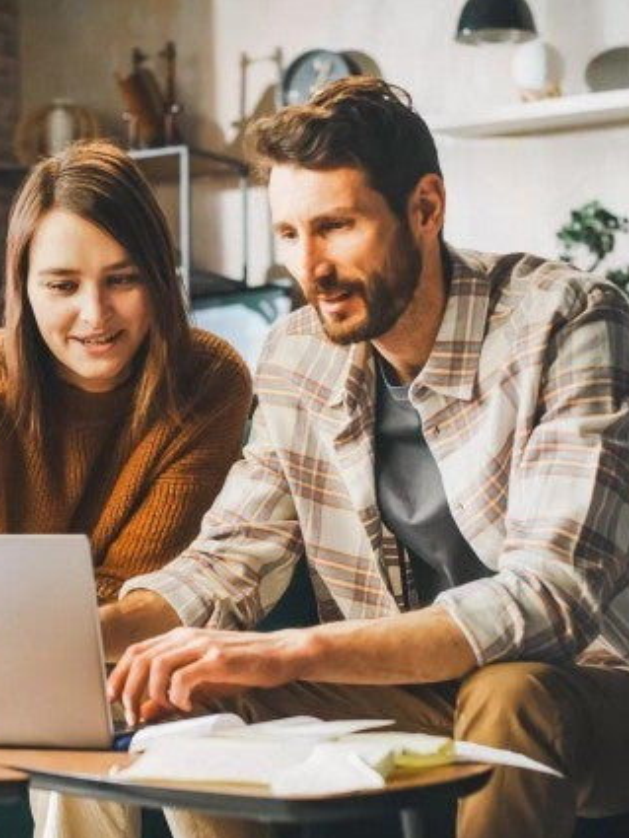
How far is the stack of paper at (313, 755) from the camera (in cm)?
124.0
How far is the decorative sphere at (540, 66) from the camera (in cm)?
533.6
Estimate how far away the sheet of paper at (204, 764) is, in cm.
124.6
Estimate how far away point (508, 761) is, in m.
1.28
